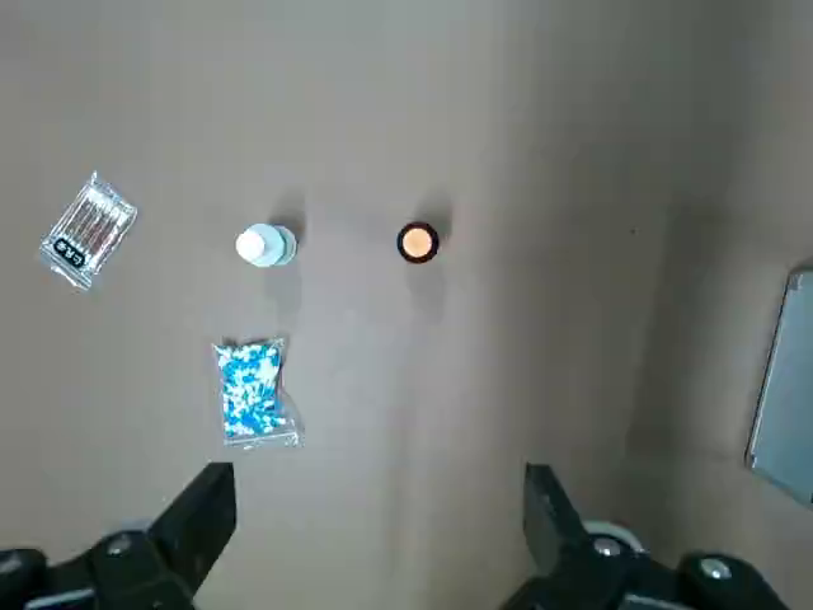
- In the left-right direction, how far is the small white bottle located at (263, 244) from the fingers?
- Laterally, the small white bottle located at (263, 244) lies away from the gripper tips by 14.6 centimetres to the left.
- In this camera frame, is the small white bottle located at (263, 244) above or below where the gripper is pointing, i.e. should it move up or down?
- To point right at the small white bottle located at (263, 244), the image-frame shift for the gripper is up.
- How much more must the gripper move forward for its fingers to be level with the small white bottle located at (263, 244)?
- The small white bottle located at (263, 244) lies ahead of the gripper tips, along the gripper axis, by 35.7 centimetres.
